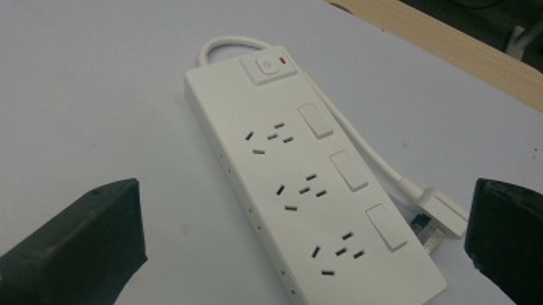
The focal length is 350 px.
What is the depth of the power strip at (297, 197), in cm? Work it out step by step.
Physical size ≈ 8.9 cm
Opposite edges: (251, 223), (363, 160)
Size in the image = √((363 - 251)² + (223 - 160)²) = 129 px
Depth = focal length × physical size / size in the image = 350 × 8.9 / 129 = 24.1 cm
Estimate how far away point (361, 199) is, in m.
0.226
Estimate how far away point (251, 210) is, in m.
0.218
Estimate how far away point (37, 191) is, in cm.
21.8
